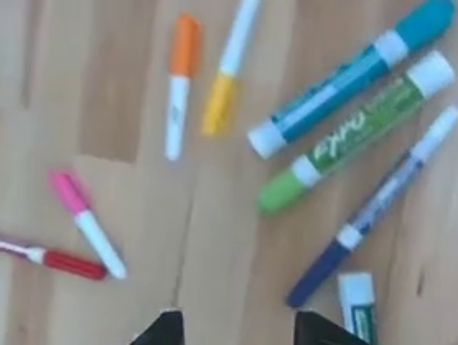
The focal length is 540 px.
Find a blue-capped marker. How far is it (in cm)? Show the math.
Pixel: (414, 159)
Edges: (293, 305), (457, 108)
Span in the image = √((457 - 293)² + (305 - 108)²) = 256 px
True span ≈ 13.5 cm
Distance from the camera = focal length · true span / span in the image = 540 · 13.5 / 256 = 28.5 cm
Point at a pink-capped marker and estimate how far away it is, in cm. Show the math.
Pixel: (66, 185)
Edges: (57, 170), (123, 277)
Span in the image = √((123 - 57)² + (277 - 170)²) = 126 px
True span ≈ 8.6 cm
Distance from the camera = focal length · true span / span in the image = 540 · 8.6 / 126 = 36.9 cm
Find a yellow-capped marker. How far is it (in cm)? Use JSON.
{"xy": [224, 86], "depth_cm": 31.1}
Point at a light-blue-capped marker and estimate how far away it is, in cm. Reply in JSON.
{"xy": [422, 27], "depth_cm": 26.7}
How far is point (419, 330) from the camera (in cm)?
28.8
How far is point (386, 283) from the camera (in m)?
0.293
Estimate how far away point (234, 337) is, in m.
0.328
